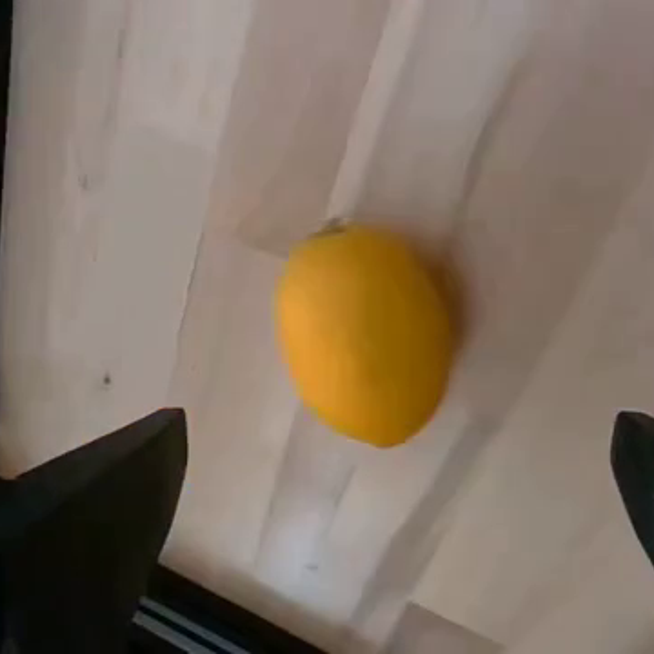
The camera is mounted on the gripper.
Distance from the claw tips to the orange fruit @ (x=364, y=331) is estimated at 3.2 inches.
